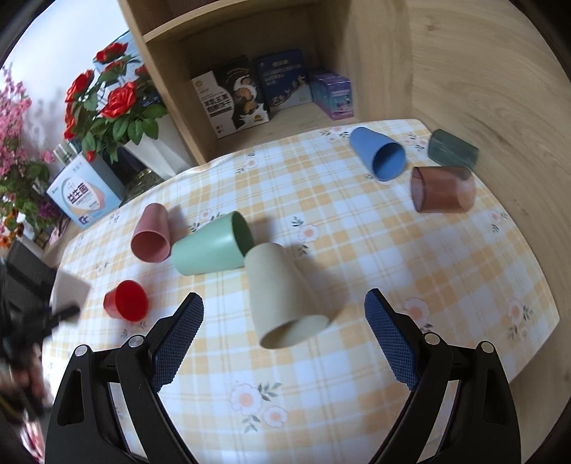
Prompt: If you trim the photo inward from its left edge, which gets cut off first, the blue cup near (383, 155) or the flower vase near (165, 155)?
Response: the flower vase

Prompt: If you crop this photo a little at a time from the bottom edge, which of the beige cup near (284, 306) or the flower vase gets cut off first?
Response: the beige cup

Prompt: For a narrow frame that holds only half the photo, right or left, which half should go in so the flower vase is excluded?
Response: right

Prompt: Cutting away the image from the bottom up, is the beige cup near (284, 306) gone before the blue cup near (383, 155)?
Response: yes

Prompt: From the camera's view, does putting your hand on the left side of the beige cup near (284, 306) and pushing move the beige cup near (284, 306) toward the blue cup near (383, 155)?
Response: yes

